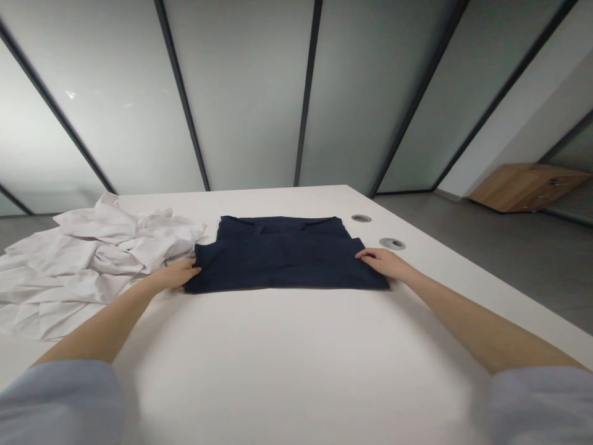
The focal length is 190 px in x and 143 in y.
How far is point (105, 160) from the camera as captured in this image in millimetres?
1619

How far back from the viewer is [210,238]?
1.857 feet

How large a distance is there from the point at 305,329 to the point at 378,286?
8.05 inches

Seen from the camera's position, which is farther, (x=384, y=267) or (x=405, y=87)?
(x=405, y=87)

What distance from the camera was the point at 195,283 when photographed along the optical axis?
40.2 centimetres

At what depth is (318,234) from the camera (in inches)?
24.58

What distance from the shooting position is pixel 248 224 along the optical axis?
643mm

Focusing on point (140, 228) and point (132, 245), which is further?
point (140, 228)

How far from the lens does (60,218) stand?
15.06 inches

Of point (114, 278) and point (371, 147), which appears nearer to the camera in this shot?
point (114, 278)

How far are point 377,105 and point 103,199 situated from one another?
2.107m

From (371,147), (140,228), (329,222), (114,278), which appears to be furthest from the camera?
(371,147)

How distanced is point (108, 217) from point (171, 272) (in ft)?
0.945

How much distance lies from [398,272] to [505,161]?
9.479ft

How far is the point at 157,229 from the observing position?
0.463 m

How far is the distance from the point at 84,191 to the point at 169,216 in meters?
2.130

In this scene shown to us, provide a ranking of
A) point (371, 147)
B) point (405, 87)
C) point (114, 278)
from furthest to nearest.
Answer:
point (371, 147), point (405, 87), point (114, 278)

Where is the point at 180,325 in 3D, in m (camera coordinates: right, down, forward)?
(-0.206, 0.245, 0.308)

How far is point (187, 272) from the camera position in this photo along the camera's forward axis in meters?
0.361

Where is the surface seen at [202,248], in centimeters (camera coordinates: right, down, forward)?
(-26.4, 9.8, 49.8)

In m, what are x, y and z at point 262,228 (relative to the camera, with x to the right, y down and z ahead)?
(-0.115, 0.024, 0.625)

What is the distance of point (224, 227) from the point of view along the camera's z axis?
621 millimetres

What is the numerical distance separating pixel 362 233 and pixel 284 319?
433 millimetres
